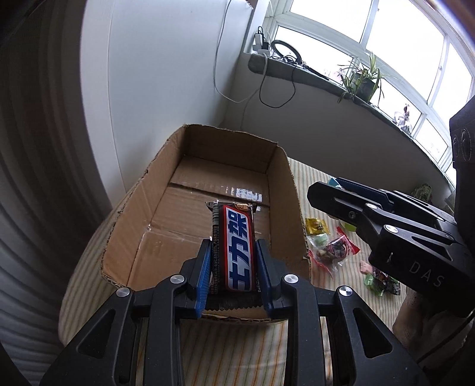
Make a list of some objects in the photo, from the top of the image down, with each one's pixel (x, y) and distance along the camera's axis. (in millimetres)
- potted green plant: [360, 81], 465 mm
- brown cardboard box: [163, 221], 207 mm
- yellow wrapped candy: [313, 226], 254 mm

